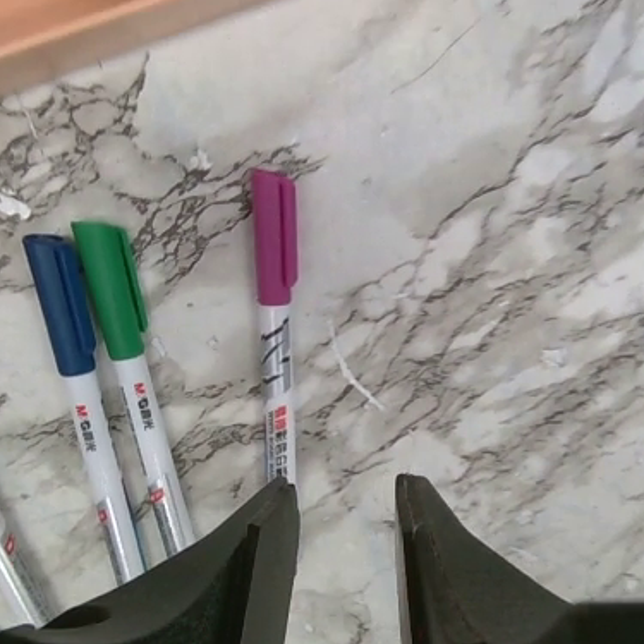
[request] distance left right from fingers to the blue cap @ 52,255?
[A] left by 8.4 centimeters [B] right by 8.4 centimeters
[reply] [A] left by 8.4 centimeters
[request] In which direction and by how much should the end effector translate sideways to align with the green cap @ 105,251?
[A] left by 7.1 centimeters [B] right by 7.1 centimeters
[reply] [A] left by 7.1 centimeters
[request] How far is the magenta cap @ 273,191 from the end effector fingertips?
[A] 4.1 centimeters [B] 10.2 centimeters [C] 16.2 centimeters [D] 6.4 centimeters
[reply] [B] 10.2 centimeters
[request] Teleop check — nudging the hand 5 centimeters forward, would it still be short of the green cap @ 105,251?
[A] No [B] Yes
[reply] [B] Yes
